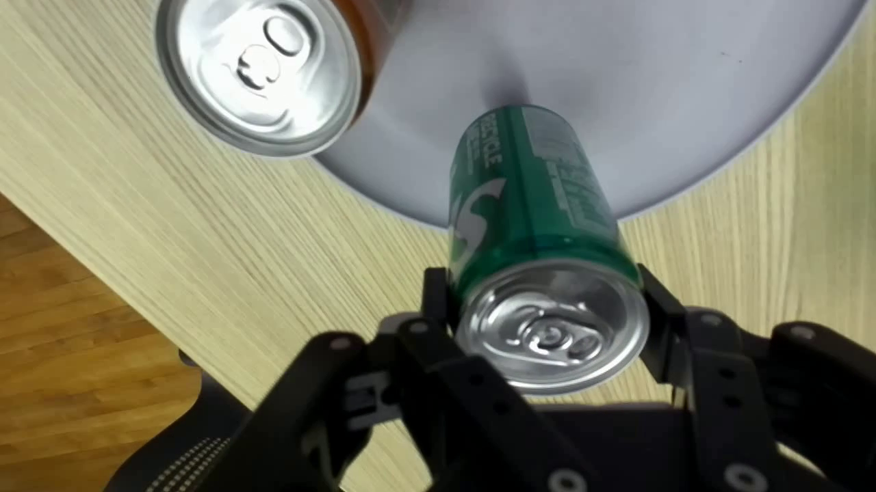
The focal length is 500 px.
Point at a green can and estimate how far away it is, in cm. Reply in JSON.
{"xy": [545, 281], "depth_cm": 13.2}
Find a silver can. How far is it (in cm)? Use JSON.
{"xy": [269, 62], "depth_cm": 13.0}
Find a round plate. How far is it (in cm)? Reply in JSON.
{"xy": [671, 76], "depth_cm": 23.0}
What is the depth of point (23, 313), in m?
1.401
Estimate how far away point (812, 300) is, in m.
0.318
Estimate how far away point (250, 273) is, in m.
0.318
